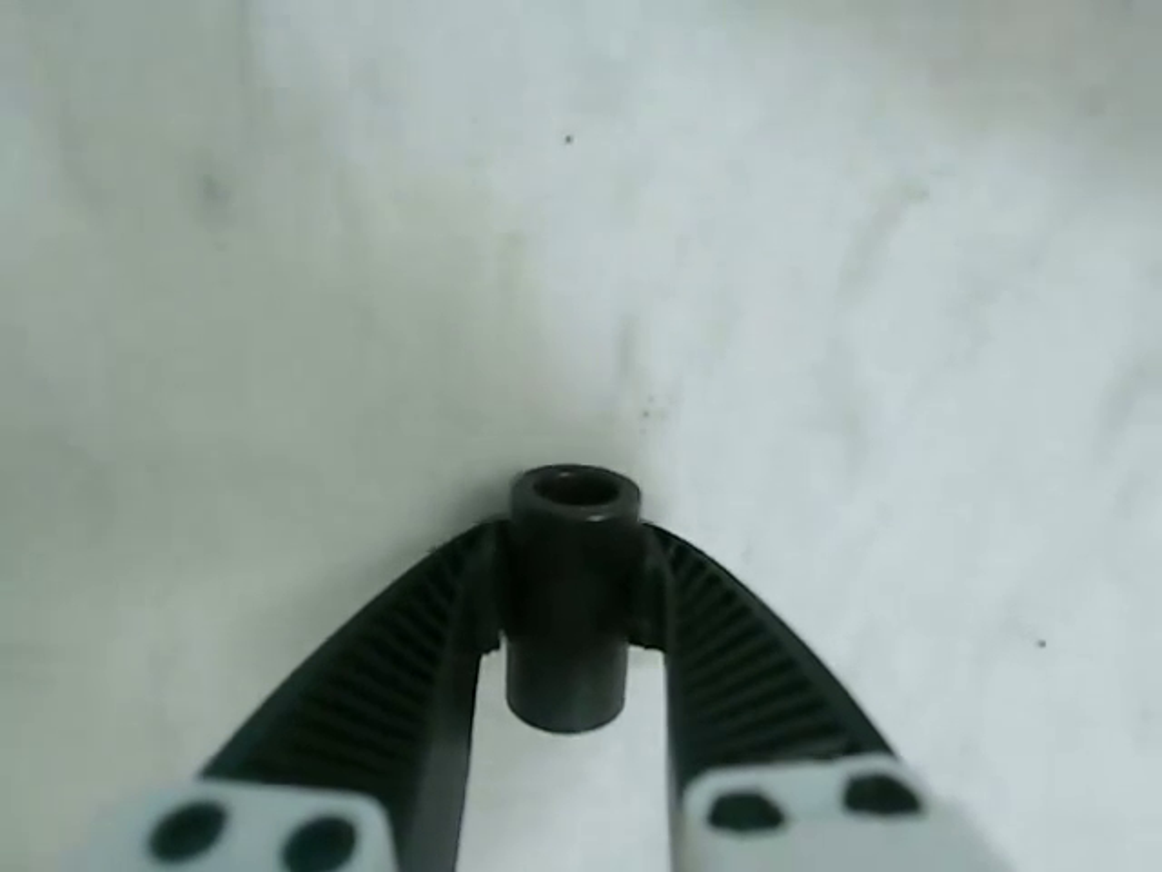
Query: the black sleeve broader than 48 mm
Answer yes or no.
Result: No
Query: Sanity check: how long is the black sleeve really in millimeters?
Result: 40
Query: distance camera the black sleeve
Give it in millimeters.
Result: 119
